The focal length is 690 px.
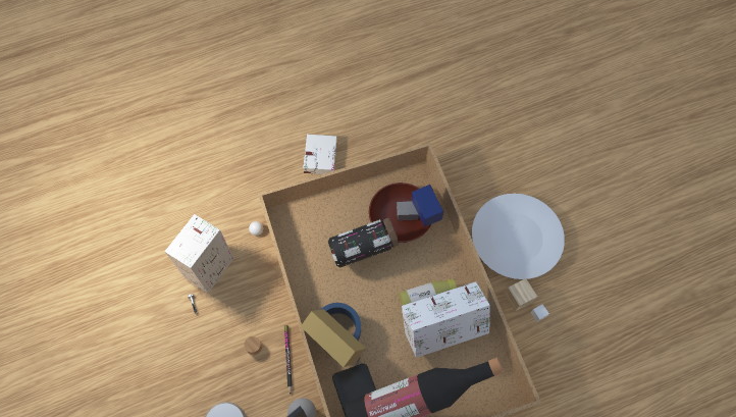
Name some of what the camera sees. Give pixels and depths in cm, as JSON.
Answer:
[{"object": "block", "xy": [407, 211], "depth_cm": 150.6}, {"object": "box", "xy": [200, 253], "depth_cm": 132.4}, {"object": "jar", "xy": [363, 242], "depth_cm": 141.6}]

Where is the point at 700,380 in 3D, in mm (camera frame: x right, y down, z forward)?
(681, 353, 1413)

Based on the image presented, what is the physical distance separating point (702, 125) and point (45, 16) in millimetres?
1658

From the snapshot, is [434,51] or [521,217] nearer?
[521,217]

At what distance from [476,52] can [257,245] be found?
0.733 meters

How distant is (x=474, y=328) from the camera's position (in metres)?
1.388

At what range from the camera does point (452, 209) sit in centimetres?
150.2

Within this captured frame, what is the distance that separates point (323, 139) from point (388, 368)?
0.545 m

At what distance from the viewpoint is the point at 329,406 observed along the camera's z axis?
1376 millimetres

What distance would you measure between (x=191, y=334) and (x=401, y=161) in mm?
597

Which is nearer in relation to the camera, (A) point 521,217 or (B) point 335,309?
(B) point 335,309

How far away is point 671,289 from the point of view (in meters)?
1.490

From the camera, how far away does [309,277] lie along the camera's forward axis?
1484mm

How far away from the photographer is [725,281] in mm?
1499

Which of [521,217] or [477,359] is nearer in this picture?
[477,359]

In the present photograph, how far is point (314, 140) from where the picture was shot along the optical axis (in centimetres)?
159.2

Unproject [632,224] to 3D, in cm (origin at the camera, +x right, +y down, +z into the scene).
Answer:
(59.2, 3.7, 154.9)

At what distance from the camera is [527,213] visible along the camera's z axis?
154.9 centimetres
